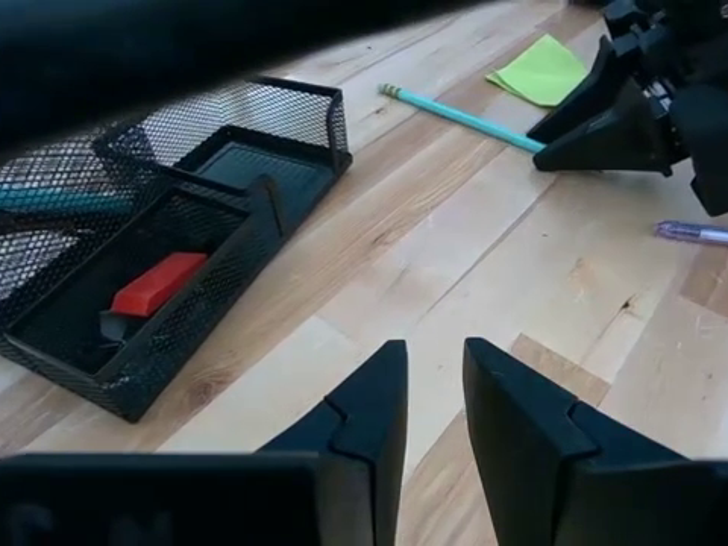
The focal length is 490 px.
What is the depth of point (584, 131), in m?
0.305
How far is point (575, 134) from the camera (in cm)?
31.1
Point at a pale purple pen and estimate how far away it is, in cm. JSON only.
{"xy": [674, 229], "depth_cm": 28.9}
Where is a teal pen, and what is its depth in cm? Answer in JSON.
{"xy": [448, 112], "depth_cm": 37.7}
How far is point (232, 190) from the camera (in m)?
0.244
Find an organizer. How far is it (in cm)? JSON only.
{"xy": [97, 228], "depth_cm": 24.2}
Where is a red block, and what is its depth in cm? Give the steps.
Location: (155, 287)
Edges: (121, 313), (201, 253)
Apparent size = sqrt((201 - 121)**2 + (313 - 253)**2) = 100 px
Physical size ~ 4.9 cm
Depth = focal length * physical size / apparent size = 490 * 4.9 / 100 = 24.0 cm
